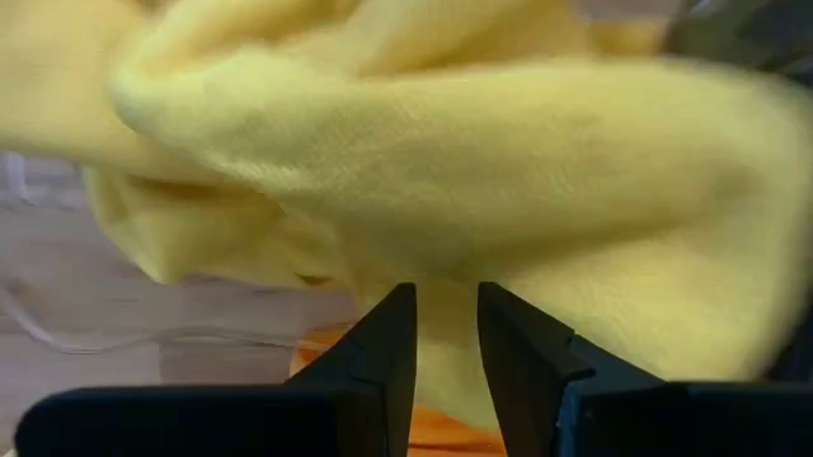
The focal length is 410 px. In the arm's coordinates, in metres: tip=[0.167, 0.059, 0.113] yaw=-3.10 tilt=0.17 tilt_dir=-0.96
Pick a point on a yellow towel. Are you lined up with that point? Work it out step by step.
Yellow towel: at (365, 144)
Spot straight below the gripper: (453, 277)
Offset right in the picture ≈ -0.023 m
Offset up in the picture ≈ 0.040 m
Picture right, in the arm's axes = (cos(yaw), sin(yaw)) = (cos(-3.10), sin(-3.10)) = (-0.999, -0.042)
Picture up, in the arm's axes = (-sin(yaw), cos(yaw)) = (0.042, -0.999)
Move = offset right × picture right + offset up × picture up = -0.023 × (-0.999, -0.042) + 0.040 × (0.042, -0.999) = (0.025, -0.039) m
Target = tip + move = (0.167, 0.059) + (0.025, -0.039) = (0.192, 0.020) m
Distance to move = √(0.025² + (-0.039)²) = 0.046 m
Lined up (within 0.02 m)? 0.046 ≥ 0.02, so no
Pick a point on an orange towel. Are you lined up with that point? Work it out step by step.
Orange towel: at (441, 438)
Spot straight below the gripper: (453, 277)
Offset right in the picture ≈ -0.002 m
Offset up in the picture ≈ -0.126 m
Picture right, in the arm's axes = (cos(yaw), sin(yaw)) = (cos(-3.10), sin(-3.10)) = (-0.999, -0.042)
Picture up, in the arm's axes = (-sin(yaw), cos(yaw)) = (0.042, -0.999)
Move = offset right × picture right + offset up × picture up = -0.002 × (-0.999, -0.042) + (-0.126) × (0.042, -0.999) = (-0.003, 0.126) m
Target = tip + move = (0.167, 0.059) + (-0.003, 0.126) = (0.164, 0.185) m
Distance to move = √((-0.003)² + 0.126²) = 0.126 m
Lined up (within 0.02 m)? 0.126 ≥ 0.02, so no
